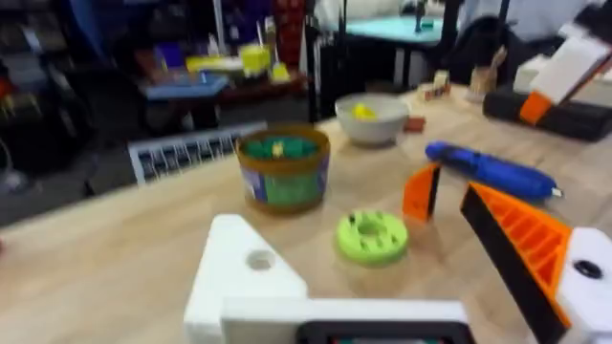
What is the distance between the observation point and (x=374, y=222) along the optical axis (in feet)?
1.507

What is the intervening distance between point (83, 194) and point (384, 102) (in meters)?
2.354

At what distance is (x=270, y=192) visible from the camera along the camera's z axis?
0.485 m

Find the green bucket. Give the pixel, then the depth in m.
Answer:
(285, 172), 0.462 m

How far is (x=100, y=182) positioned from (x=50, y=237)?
2299 mm

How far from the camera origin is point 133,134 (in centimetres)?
202.8

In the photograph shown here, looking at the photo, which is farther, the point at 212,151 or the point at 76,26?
the point at 76,26

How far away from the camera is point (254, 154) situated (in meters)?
0.518

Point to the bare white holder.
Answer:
(243, 272)

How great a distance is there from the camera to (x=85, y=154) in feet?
9.690

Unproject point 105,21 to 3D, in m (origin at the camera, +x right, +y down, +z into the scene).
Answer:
(-1.734, -1.352, 3.053)

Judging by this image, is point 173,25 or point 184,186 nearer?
point 184,186

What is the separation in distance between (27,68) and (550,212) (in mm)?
3826

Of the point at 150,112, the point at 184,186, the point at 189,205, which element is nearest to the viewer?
the point at 189,205

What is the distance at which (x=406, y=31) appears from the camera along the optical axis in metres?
2.077

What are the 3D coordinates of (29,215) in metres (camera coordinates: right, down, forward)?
(-1.724, 0.251, 2.188)

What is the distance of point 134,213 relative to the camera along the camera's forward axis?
542mm

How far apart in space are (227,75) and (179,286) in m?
1.453

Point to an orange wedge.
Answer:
(522, 249)

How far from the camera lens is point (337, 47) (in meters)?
2.203
